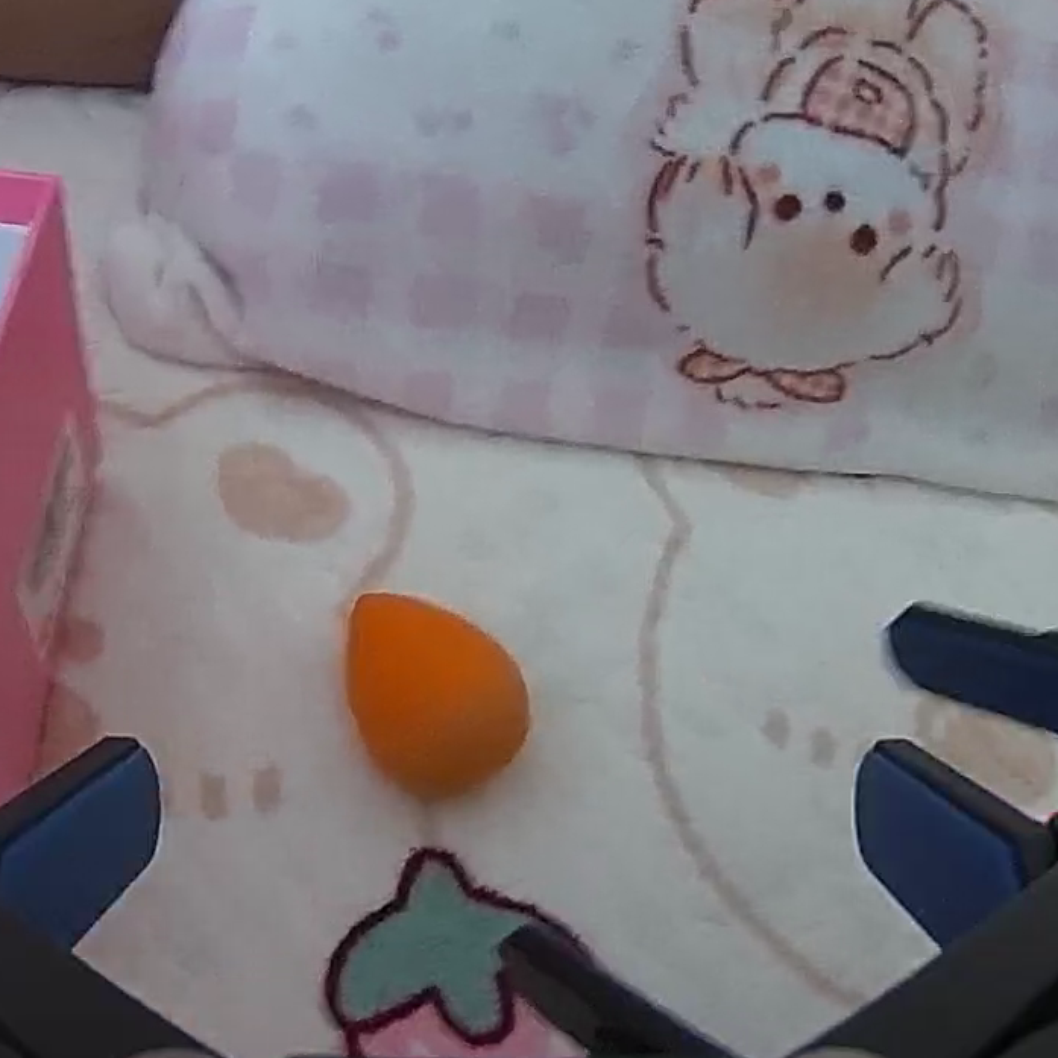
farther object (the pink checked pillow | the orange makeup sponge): The pink checked pillow
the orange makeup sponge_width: 1.6 inches
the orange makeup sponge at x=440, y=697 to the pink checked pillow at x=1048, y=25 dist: 10.2 inches
